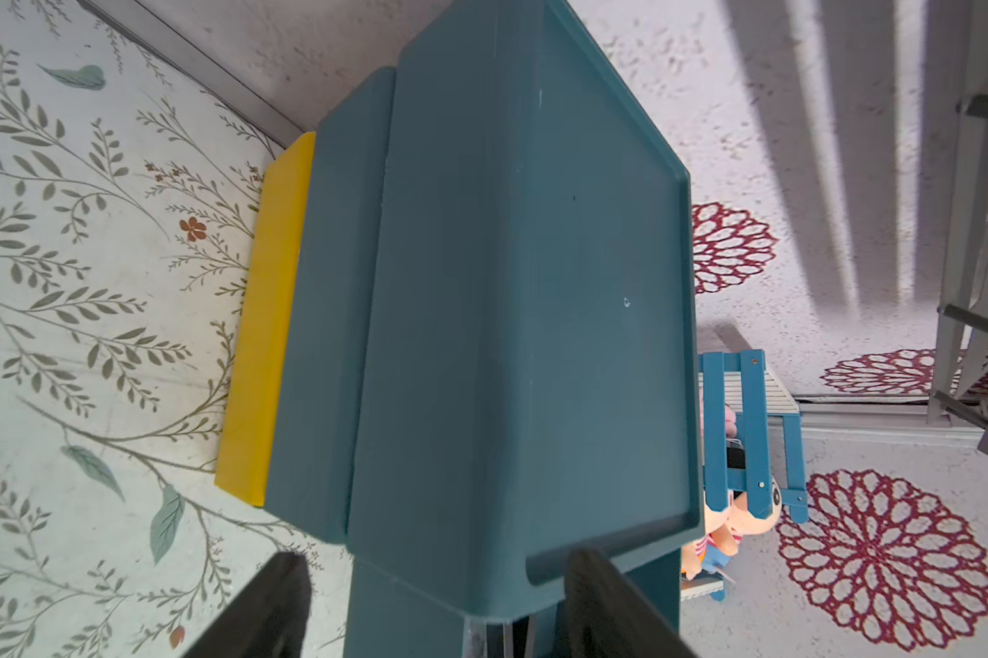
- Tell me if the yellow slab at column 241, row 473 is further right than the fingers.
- Nope.
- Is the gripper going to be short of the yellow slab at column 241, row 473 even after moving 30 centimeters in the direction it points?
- Nope.
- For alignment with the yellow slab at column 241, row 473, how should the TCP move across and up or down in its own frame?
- Left 10.7 centimeters, down 7.4 centimeters.
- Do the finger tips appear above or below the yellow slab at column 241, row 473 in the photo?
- Below.
